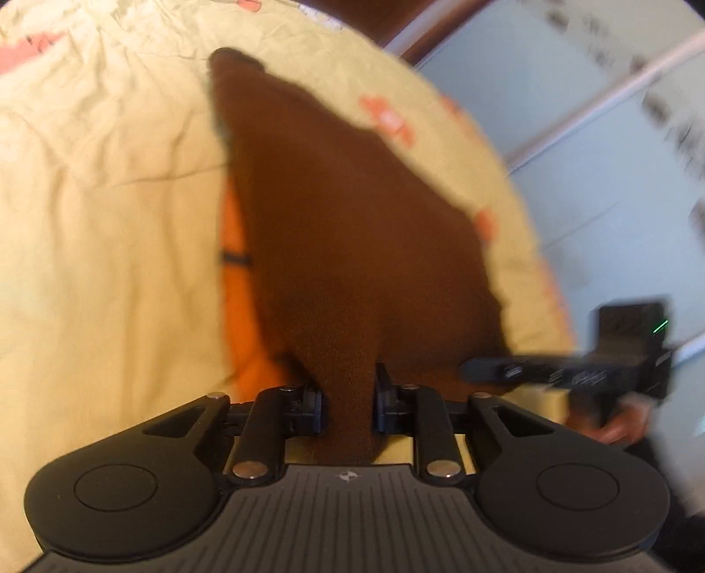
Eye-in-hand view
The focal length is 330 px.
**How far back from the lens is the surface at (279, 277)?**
16.3 cm

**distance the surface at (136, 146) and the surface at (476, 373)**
27.1 cm

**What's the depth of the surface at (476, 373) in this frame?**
22.0 cm

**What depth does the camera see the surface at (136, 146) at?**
15.3 cm

